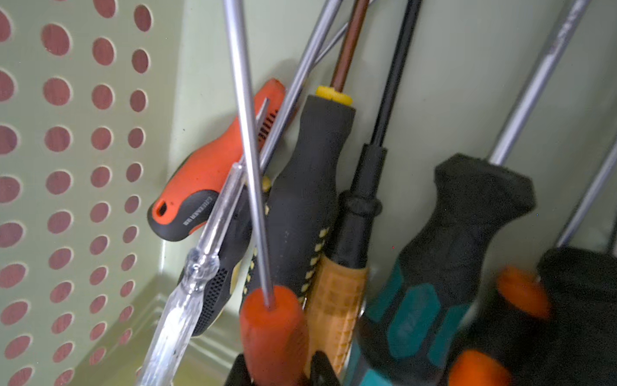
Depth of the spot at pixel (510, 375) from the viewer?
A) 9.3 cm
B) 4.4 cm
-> A) 9.3 cm
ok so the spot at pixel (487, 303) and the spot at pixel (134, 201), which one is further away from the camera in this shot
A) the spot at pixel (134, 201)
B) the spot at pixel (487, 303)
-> A) the spot at pixel (134, 201)
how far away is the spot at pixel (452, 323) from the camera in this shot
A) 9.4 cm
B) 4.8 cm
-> A) 9.4 cm
